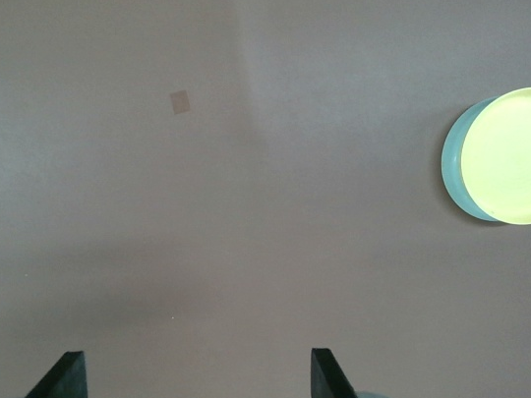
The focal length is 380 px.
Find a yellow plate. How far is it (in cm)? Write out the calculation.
Pixel: (504, 157)
Opposite edges: (498, 97), (498, 219)
Size in the image = 219 - 97 = 122 px
Real size ~ 17.0 cm
Depth = focal length * real size / size in the image = 380 * 17.0 / 122 = 53.0 cm
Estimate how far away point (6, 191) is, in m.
0.55
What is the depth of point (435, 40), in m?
0.53
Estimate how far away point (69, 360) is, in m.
0.14
